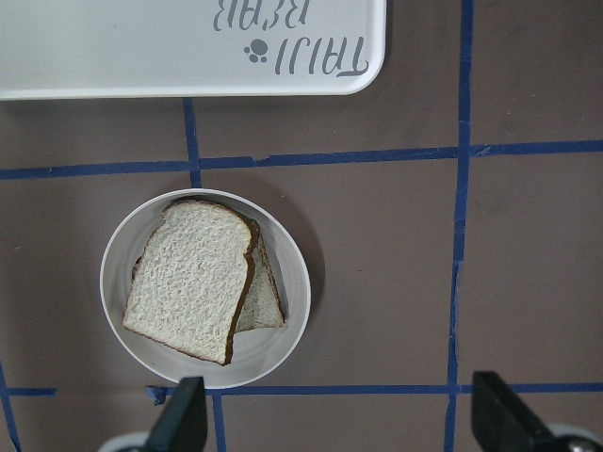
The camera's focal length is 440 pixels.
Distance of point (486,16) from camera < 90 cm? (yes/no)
yes

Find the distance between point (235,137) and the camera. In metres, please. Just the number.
0.400

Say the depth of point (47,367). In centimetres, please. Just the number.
47.0

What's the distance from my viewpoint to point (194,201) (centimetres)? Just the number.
39.2

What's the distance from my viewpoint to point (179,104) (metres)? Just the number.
0.396

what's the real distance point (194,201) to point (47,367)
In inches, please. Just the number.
10.3

